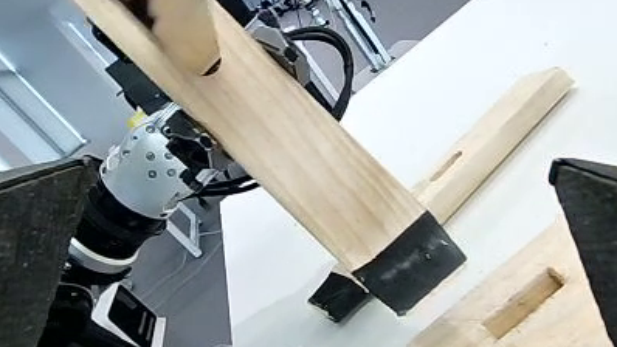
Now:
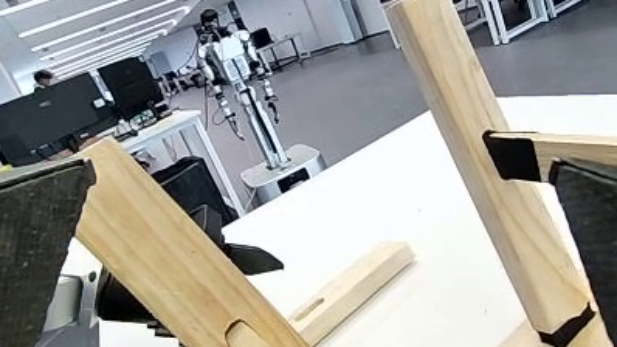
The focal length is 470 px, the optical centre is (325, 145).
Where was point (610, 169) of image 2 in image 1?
on the gripper
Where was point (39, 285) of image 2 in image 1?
on the gripper
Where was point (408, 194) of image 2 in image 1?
[532, 34]
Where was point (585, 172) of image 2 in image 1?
on the gripper
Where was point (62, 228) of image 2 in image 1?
on the gripper
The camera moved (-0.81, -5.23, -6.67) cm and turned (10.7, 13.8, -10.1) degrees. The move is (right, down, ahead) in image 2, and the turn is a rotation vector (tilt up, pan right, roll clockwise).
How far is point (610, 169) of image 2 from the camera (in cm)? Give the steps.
Match in image 1: it moves with the camera, so can't triangulate
Depth by eye ~ 8.0 cm
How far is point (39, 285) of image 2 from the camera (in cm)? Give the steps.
Match in image 1: it moves with the camera, so can't triangulate
Depth by eye ~ 8.0 cm
